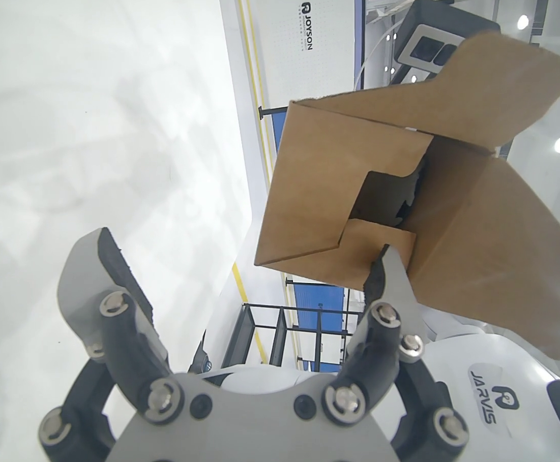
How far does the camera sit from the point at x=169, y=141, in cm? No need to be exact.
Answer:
34 cm
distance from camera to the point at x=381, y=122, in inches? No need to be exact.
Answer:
4 in
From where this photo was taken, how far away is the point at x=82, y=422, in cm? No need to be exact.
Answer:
6 cm
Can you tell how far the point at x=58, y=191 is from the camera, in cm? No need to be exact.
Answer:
18 cm
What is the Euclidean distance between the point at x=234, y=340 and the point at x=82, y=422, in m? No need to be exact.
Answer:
2.23 m
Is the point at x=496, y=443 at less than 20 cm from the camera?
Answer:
nope
